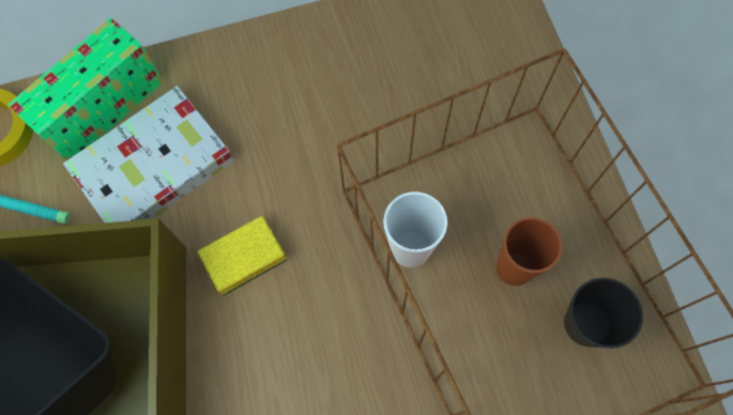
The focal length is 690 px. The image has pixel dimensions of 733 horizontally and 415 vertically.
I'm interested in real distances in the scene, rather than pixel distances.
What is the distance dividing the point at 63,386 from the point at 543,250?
586mm

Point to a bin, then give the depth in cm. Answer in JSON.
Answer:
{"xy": [8, 355], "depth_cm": 79.8}

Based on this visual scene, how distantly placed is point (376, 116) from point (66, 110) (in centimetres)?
40.4

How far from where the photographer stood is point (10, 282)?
827 mm

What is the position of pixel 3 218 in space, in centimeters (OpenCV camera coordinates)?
(-49.0, 1.5, 91.5)

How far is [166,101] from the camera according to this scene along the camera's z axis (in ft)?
3.056

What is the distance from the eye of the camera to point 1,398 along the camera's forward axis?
2.498 feet

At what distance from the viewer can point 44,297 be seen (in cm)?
79.0

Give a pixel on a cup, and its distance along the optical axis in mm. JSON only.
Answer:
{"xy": [414, 227], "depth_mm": 882}

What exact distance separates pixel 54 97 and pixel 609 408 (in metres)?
0.786

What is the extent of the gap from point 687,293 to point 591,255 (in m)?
0.807

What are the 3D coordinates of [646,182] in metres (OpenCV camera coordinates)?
(0.306, -0.027, 0.757)

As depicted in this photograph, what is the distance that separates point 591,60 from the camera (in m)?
1.756

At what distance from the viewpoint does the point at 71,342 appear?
823 mm

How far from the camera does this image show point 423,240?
0.892 m

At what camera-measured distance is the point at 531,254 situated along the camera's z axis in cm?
86.3
